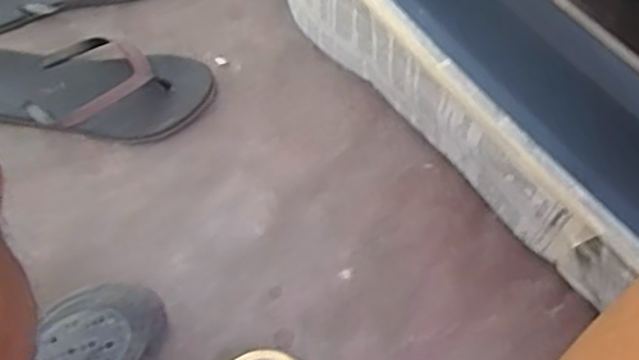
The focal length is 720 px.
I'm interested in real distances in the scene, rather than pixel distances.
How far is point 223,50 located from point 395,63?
10.52 inches

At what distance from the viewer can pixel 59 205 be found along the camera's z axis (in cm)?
81.5

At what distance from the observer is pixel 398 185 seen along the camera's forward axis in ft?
2.516

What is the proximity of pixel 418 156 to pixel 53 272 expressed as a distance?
37.7cm

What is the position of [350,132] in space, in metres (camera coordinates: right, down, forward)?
(0.036, -0.053, 0.792)

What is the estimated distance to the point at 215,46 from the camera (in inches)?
33.53

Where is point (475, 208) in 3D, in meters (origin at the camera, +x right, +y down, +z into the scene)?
(0.165, 0.030, 0.745)

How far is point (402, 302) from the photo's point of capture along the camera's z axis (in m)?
0.729

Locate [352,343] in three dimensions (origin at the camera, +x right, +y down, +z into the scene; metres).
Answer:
(0.037, 0.156, 0.727)

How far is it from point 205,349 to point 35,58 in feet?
1.243

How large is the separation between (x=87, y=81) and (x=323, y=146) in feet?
0.894

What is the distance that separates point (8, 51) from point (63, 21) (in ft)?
0.214

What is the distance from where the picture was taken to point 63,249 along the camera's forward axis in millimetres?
799

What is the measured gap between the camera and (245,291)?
0.753 m

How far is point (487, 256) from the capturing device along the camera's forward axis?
28.49 inches

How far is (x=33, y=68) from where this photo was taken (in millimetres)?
854

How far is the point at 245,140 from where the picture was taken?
81.1 centimetres

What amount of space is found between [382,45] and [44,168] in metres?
0.393
